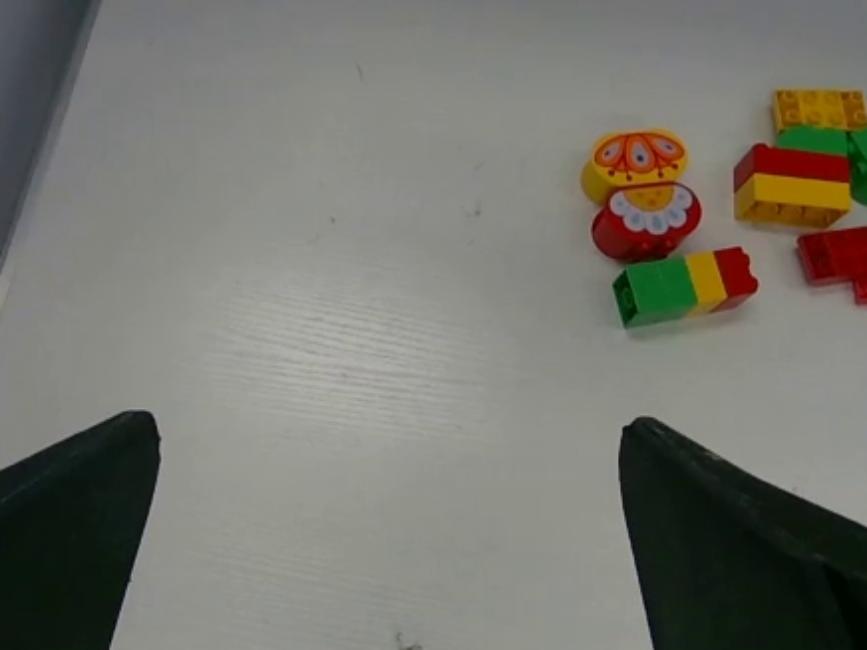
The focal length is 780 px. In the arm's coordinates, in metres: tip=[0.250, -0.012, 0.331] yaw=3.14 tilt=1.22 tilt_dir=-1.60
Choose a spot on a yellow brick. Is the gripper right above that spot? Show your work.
Yellow brick: pixel (708, 285)
Going straight down, the gripper lands at: (368, 550)
Offset right in the picture ≈ 0.205 m
Offset up in the picture ≈ 0.154 m
Picture right, in the arm's axes = (cos(yaw), sin(yaw)) = (cos(3.14), sin(3.14)) = (-1.000, 0.002)
Picture up, in the arm's axes = (-sin(yaw), cos(yaw)) = (-0.002, -1.000)
Move = offset right * picture right + offset up * picture up = 0.205 * (-1.000, 0.002) + 0.154 * (-0.002, -1.000) = (-0.205, -0.154) m
Target = tip + move = (0.250, -0.012) + (-0.205, -0.154) = (0.045, -0.166) m
Length of the move = sqrt((-0.205)^2 + (-0.154)^2) = 0.256 m
Lined up (within 0.02 m)? 0.256 >= 0.02, so no
